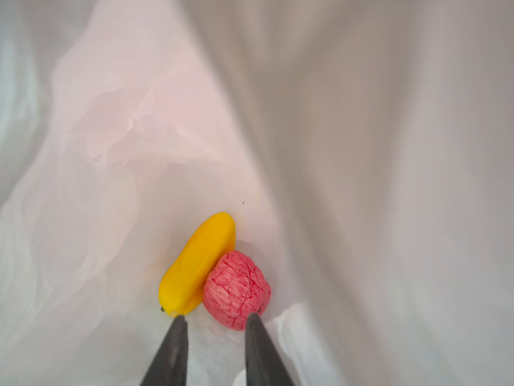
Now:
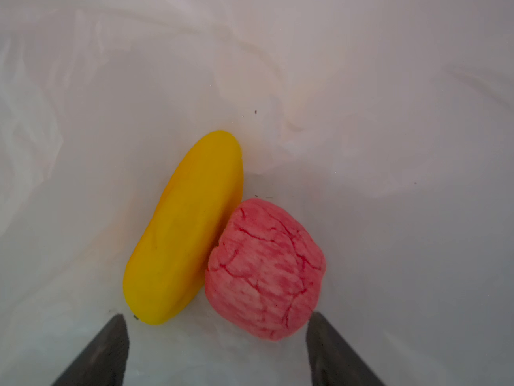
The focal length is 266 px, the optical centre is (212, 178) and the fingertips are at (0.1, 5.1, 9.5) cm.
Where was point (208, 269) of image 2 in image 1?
[206, 282]
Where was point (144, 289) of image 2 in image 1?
[171, 291]
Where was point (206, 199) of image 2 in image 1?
[211, 247]
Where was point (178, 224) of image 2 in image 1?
[194, 258]
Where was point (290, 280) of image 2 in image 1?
[245, 290]
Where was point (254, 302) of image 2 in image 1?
[225, 299]
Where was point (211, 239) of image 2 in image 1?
[210, 267]
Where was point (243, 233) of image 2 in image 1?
[225, 264]
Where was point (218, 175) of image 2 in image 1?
[218, 235]
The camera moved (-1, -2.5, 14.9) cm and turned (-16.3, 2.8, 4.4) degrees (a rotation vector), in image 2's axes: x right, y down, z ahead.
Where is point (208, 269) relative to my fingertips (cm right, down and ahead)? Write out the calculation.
Match in image 1: (206, 282)
Lens distortion: small, but non-square pixels can throw off triangulation
Depth ≈ 14.7 cm
Right of the camera ≈ -0.2 cm
Down from the camera ≈ 4.7 cm
Offset = (right, down, depth) - fingertips = (-0.2, 4.7, 14.7) - (0.1, 5.1, 9.5) = (-0.3, -0.4, 5.2) cm
Between the fingers? no
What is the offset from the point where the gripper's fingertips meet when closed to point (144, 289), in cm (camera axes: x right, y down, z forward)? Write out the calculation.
Match in image 1: (171, 291)
Lens distortion: small, but non-square pixels can throw off triangulation
Depth ≈ 15.4 cm
Right of the camera ≈ -3.9 cm
Down from the camera ≈ 6.0 cm
Offset = (right, down, depth) - fingertips = (-3.9, 6.0, 15.4) - (0.1, 5.1, 9.5) = (-4.0, 0.9, 5.9) cm
Between the fingers? no
